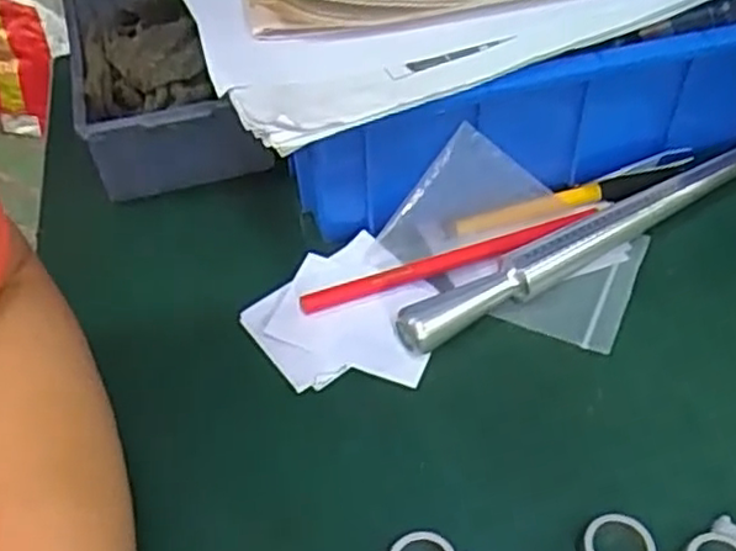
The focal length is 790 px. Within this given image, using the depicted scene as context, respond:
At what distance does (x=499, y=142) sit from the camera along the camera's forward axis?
1.229 feet

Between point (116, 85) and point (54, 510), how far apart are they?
265 millimetres

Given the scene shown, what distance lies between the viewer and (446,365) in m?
0.35

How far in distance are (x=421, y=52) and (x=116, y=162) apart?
169 mm

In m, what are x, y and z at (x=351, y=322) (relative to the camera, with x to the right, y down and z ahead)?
(-0.007, 0.021, 0.364)

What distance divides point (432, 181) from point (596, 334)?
10.3cm

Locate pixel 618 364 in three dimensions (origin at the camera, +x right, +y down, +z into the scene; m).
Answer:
(0.110, 0.039, 0.345)

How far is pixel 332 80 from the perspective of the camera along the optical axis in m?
0.35

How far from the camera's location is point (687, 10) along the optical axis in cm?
35.8

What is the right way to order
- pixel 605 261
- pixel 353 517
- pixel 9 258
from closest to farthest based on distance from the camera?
pixel 9 258, pixel 353 517, pixel 605 261

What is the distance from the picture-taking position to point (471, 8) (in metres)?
0.36

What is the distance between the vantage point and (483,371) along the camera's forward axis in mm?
352

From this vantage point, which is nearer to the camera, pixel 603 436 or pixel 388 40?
pixel 603 436

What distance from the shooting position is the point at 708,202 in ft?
1.33

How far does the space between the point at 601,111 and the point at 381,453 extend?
7.53 inches

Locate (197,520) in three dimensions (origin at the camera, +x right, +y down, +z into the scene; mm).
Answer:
(-65, 94, 308)

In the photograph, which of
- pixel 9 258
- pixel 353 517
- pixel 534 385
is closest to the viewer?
pixel 9 258

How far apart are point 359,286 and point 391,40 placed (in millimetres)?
115

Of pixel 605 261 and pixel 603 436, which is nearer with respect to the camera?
pixel 603 436

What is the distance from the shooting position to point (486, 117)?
357 millimetres

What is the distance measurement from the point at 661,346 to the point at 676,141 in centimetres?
12.2

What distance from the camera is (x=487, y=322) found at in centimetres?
36.4

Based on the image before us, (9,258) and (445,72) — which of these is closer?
(9,258)
